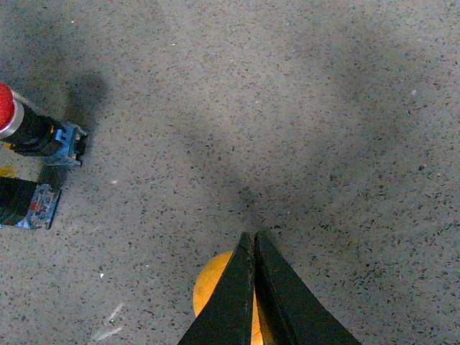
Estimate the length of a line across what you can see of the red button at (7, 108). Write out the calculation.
Actual size ≈ 2.5 cm
Edges: (7, 86), (7, 123)
Apparent size = 123 − 86 = 37 px
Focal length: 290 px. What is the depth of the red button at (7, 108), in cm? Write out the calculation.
Depth = focal length × actual size ÷ apparent size = 290 × 2.5 ÷ 37 = 19.6 cm
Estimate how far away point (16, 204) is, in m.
0.21
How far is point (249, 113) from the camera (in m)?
0.23
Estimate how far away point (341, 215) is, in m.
0.20
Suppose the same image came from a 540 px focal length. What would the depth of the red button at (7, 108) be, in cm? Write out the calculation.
Depth = focal length × actual size ÷ apparent size = 540 × 2.5 ÷ 37 = 36.5 cm
